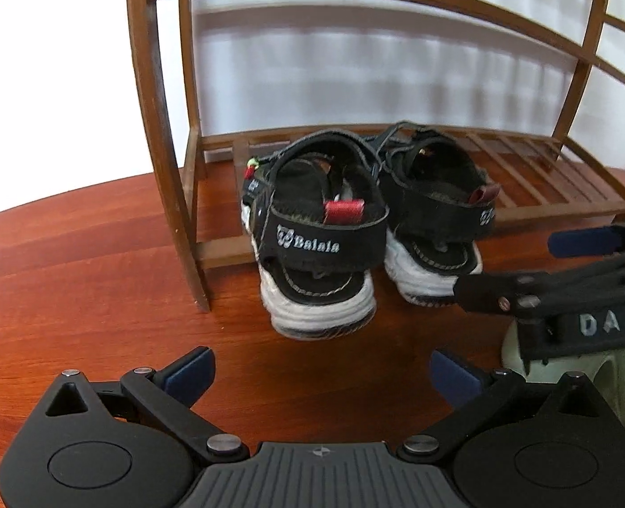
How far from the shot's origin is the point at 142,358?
0.768 feet

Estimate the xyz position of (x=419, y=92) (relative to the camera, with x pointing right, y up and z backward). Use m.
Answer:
(0.154, 0.239, -0.435)

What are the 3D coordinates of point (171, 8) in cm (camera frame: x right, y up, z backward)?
(-16.6, 28.7, -28.6)

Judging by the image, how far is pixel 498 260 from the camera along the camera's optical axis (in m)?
0.333

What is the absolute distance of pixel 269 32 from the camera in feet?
1.108

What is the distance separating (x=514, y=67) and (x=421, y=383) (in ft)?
1.697

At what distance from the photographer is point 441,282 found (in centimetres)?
20.2

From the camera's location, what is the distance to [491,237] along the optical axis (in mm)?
361

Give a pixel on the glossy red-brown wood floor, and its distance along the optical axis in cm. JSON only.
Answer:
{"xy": [72, 288], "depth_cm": 27.7}

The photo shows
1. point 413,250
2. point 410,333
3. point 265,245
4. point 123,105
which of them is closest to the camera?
point 265,245

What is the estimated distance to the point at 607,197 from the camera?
0.390 meters

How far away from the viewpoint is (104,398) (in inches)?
3.10

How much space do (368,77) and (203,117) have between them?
0.226 meters

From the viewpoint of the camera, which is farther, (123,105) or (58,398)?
(123,105)

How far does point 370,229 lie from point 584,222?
488 mm

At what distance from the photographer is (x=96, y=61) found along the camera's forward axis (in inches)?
11.89

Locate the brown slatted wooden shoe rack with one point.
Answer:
(536,163)

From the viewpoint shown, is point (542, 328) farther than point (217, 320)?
No

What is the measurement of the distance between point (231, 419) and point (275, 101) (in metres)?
0.371
